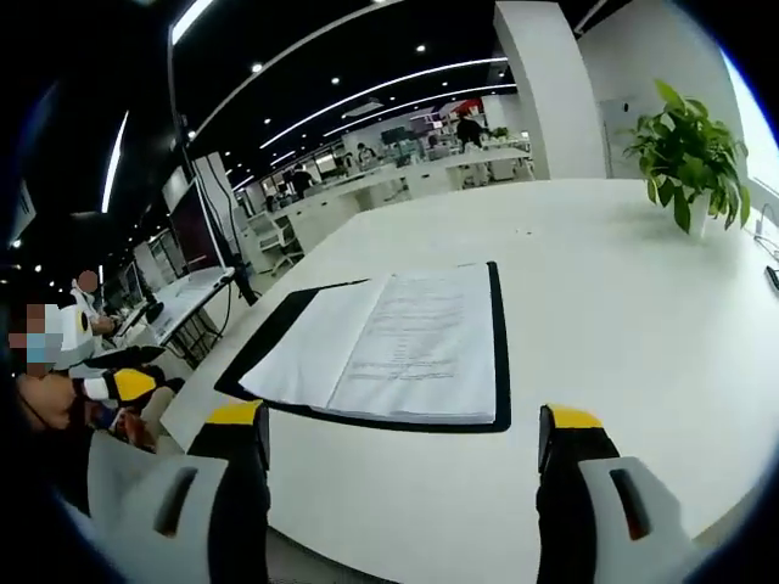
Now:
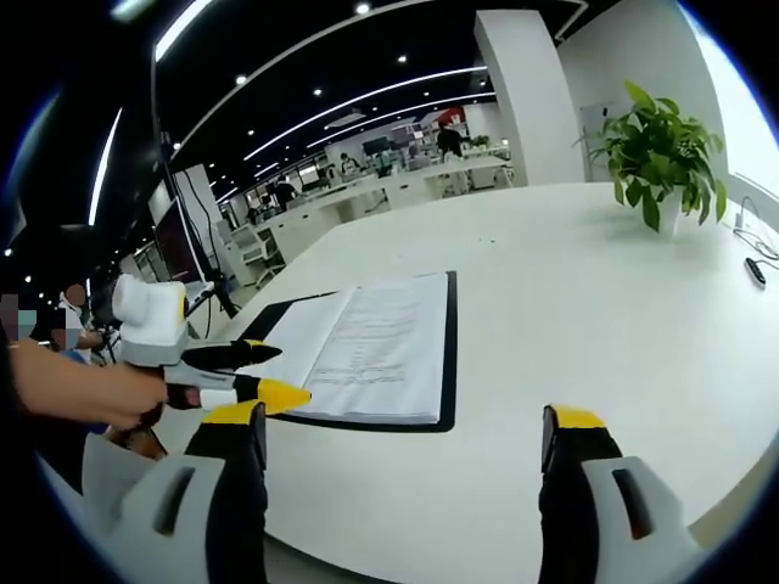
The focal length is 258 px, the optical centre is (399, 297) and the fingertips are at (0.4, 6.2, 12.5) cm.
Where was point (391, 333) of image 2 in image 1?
[435, 326]
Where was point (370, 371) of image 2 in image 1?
[416, 366]
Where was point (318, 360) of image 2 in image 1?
[354, 353]
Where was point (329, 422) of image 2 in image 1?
[373, 422]
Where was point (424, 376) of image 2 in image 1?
[478, 372]
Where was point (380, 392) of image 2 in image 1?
[429, 389]
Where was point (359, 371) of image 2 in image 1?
[404, 366]
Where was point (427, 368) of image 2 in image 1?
[480, 364]
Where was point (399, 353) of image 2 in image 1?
[447, 347]
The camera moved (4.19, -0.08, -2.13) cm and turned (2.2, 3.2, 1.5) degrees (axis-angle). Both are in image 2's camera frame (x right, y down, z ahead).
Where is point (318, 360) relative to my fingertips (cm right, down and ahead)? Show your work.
Match in image 1: (354, 353)
Lens distortion: too large to triangulate
Estimated depth ≈ 35.7 cm
Right of the camera ≈ -12.0 cm
Down from the camera ≈ 9.2 cm
From the fingertips = (right, down, depth) - fingertips = (-12.0, 9.2, 35.7) - (0.4, 6.2, 12.5) = (-12.4, 3.0, 23.2) cm
Is that point where the fingertips would close? no
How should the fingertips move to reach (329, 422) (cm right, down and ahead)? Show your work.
Match in image 1: (373, 422)
Lens distortion: too large to triangulate
Estimated depth ≈ 26.7 cm
Right of the camera ≈ -8.2 cm
Down from the camera ≈ 14.6 cm
From the fingertips = (right, down, depth) - fingertips = (-8.2, 14.6, 26.7) - (0.4, 6.2, 12.5) = (-8.6, 8.4, 14.2) cm
Is that point where the fingertips would close? no
